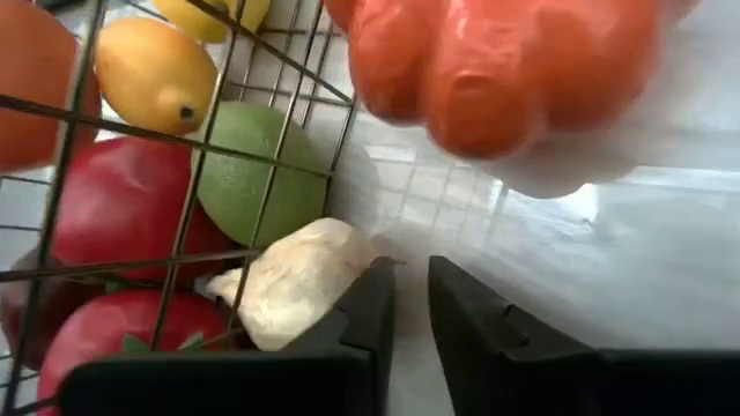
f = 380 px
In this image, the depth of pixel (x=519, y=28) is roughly 7.2cm.
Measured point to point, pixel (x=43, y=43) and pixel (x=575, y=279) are 23.2cm apart.
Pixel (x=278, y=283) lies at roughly 11.9cm from the camera.
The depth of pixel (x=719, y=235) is 9.3cm.
